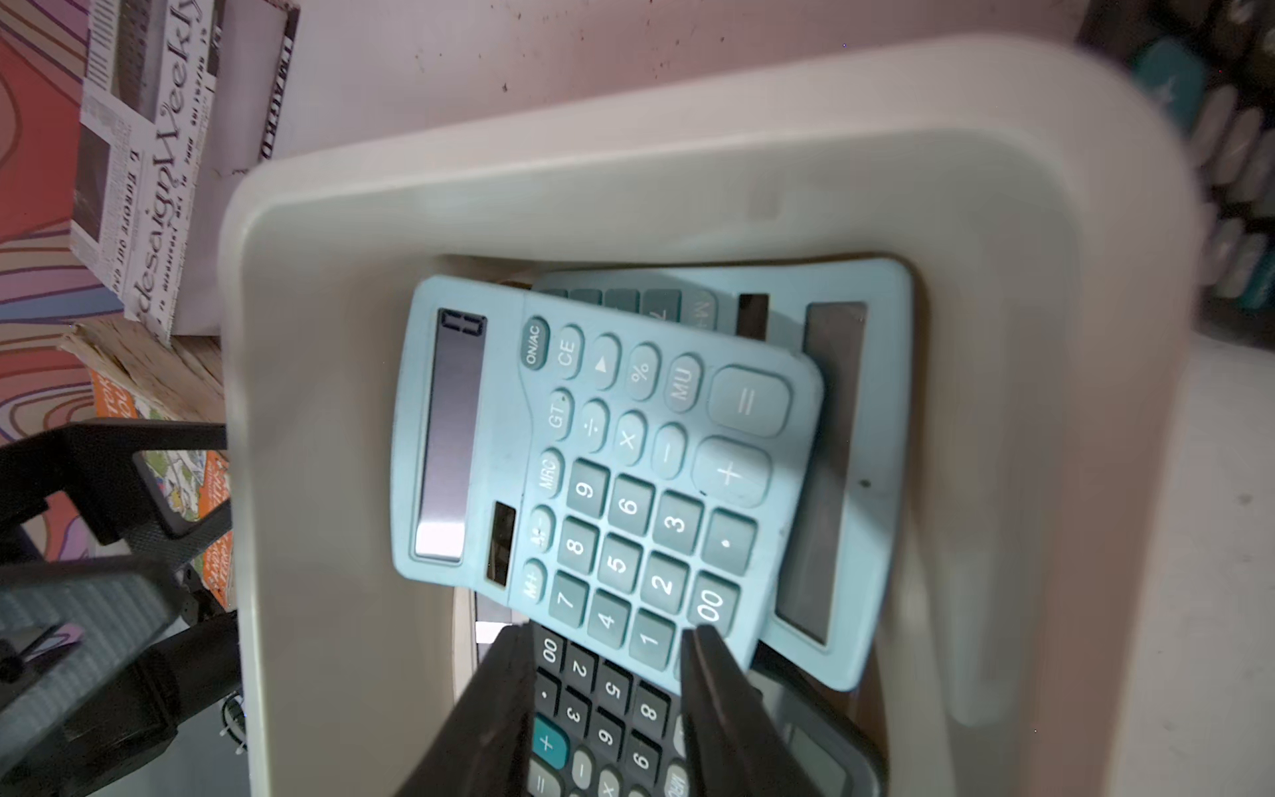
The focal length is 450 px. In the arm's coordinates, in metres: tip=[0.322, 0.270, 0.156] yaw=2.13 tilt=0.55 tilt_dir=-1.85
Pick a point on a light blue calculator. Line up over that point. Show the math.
Light blue calculator: at (604, 441)
Spot straight below the gripper: (683, 550)
Gap right in the image ~ -0.031 m
Gap up in the image ~ 0.032 m
Image right, in the arm's axes = (cos(yaw), sin(yaw)) = (cos(2.13), sin(2.13)) = (-0.531, 0.848)
Image up, in the arm's axes = (-sin(yaw), cos(yaw)) = (-0.848, -0.531)
Move = gap right * image right + gap up * image up = -0.031 * (-0.531, 0.848) + 0.032 * (-0.848, -0.531) = (-0.011, -0.043) m
Goal = tip + move = (0.322, 0.270) + (-0.011, -0.043) = (0.311, 0.227) m
Length of the move = sqrt((-0.011)**2 + (-0.043)**2) = 0.044 m
Lined up already (within 0.02 m)? 0.044 >= 0.02, so no
